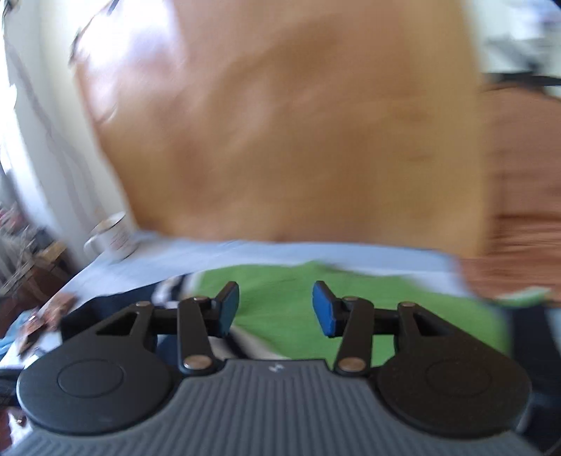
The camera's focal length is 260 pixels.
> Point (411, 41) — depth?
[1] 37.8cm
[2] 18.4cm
[2] 18.4cm
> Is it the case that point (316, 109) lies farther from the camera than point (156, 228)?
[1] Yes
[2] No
[2] No
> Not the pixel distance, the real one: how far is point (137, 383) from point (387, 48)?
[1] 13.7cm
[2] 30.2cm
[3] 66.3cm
[2] 30.2cm
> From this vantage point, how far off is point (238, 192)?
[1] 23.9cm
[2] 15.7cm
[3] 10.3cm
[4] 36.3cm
[4] 36.3cm
